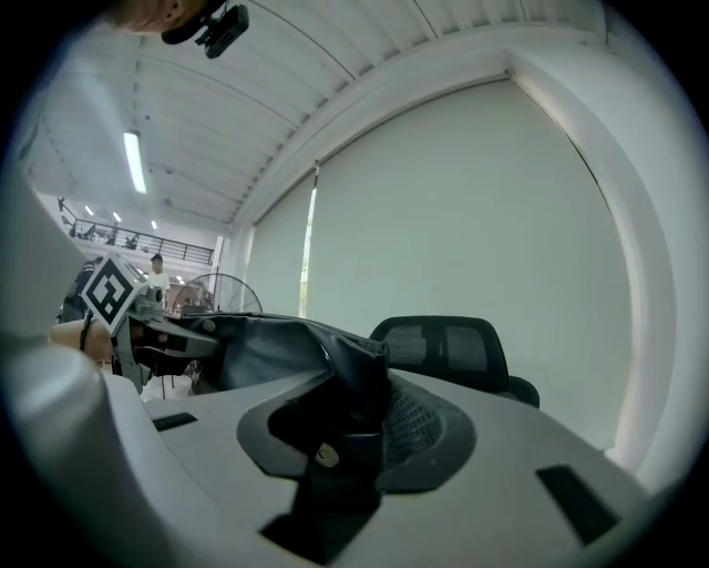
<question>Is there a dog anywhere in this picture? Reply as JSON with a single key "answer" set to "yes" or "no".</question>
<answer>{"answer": "no"}</answer>
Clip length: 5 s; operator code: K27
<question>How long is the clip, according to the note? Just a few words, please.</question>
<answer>5 s</answer>
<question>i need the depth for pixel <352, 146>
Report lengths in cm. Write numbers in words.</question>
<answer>One hundred twenty-five centimetres</answer>
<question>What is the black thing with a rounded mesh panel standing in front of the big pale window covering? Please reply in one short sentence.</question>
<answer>It is the backrest of an office chair.</answer>
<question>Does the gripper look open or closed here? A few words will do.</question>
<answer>Closed, or nearly so</answer>
